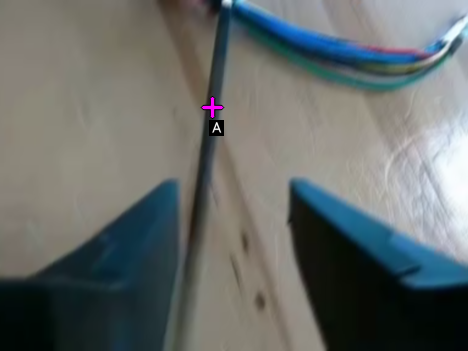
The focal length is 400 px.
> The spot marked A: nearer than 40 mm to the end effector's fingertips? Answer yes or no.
no
